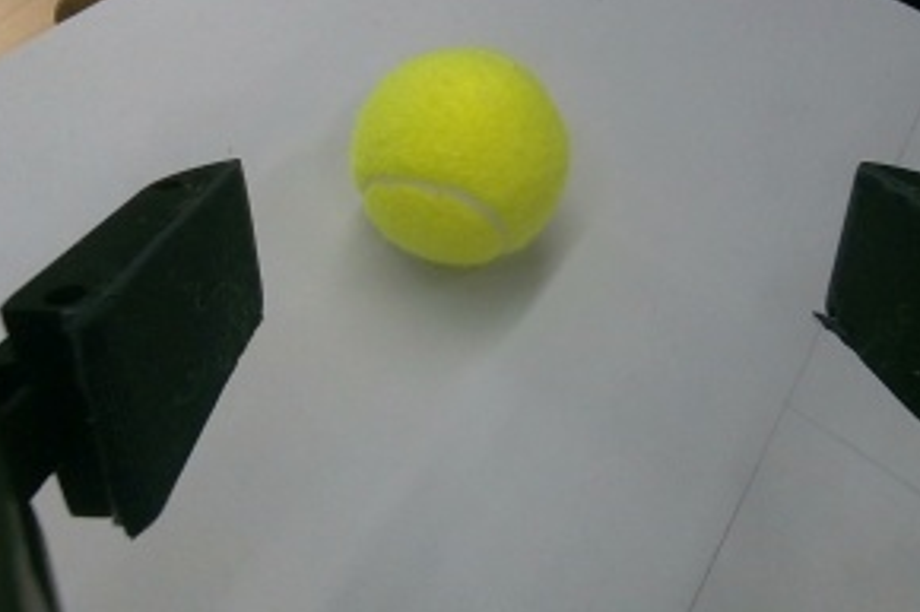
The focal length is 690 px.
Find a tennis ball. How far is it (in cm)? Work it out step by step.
Pixel: (461, 131)
Endpoints: (460, 49), (460, 264)
Size in the image = 264 - 49 = 215 px
Real size ≈ 6.2 cm
Distance from the camera = focal length × real size / size in the image = 690 × 6.2 / 215 = 19.9 cm
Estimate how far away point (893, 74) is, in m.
0.324
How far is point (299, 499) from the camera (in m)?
0.187
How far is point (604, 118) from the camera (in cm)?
28.2
